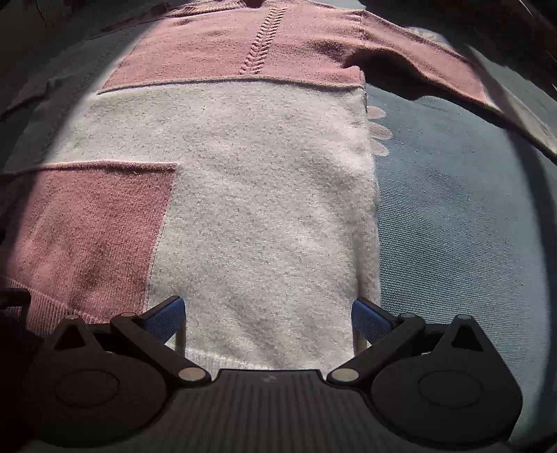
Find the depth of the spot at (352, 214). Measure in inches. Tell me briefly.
From where the picture was taken, the spot at (352, 214) is about 6.3 inches away.

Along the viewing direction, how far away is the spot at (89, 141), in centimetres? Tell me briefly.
The z-distance from the camera to the spot at (89, 141) is 19.6 centimetres.

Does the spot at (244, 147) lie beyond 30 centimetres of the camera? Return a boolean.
False

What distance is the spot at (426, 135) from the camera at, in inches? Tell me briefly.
The spot at (426, 135) is at a depth of 7.7 inches.

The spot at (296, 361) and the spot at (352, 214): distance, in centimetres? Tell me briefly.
From the spot at (296, 361) to the spot at (352, 214) it is 9.8 centimetres.

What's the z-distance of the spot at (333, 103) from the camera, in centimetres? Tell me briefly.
The spot at (333, 103) is at a depth of 19.9 centimetres.

